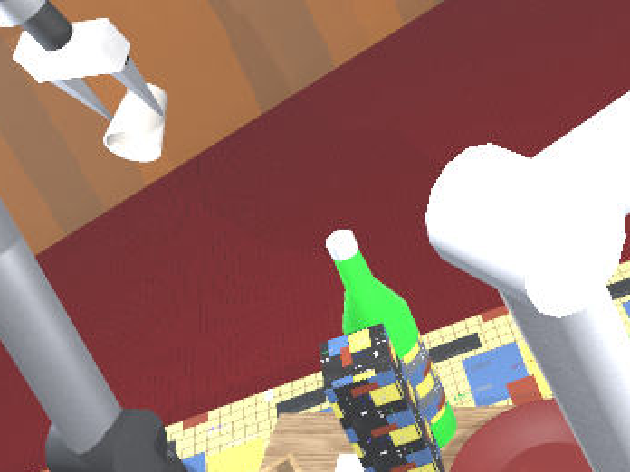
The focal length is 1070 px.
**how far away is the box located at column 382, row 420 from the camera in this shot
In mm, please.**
1109 mm

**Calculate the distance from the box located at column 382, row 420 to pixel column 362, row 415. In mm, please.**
23 mm

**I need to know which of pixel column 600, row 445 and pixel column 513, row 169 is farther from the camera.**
Pixel column 600, row 445

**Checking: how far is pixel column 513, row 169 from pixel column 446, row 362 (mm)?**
809 mm

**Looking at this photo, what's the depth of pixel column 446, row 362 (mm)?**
1352 mm

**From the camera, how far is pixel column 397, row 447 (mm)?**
1133 mm

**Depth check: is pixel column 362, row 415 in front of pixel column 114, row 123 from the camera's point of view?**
Yes

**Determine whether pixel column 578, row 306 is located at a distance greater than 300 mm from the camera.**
Yes

